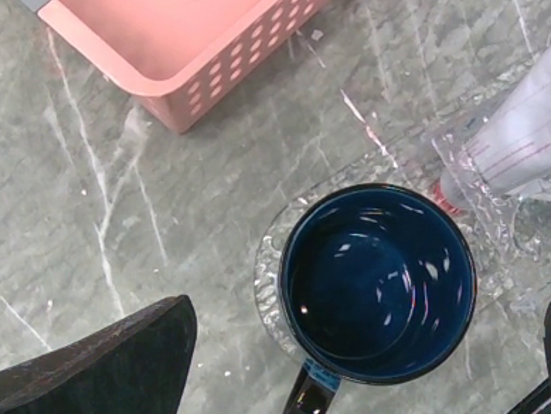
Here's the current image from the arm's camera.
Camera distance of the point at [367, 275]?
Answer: About 34.1 centimeters.
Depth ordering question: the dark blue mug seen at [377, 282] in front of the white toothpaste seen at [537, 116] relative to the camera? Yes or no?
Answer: No.
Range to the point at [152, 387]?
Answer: About 12.9 centimeters.
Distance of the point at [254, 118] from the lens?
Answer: About 37.3 centimeters.
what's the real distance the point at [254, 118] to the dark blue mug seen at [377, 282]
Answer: About 12.1 centimeters.
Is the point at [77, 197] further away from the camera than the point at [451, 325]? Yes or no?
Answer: Yes.
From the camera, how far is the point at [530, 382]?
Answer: About 34.4 centimeters.
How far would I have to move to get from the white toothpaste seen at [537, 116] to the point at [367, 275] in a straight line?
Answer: About 14.0 centimeters.
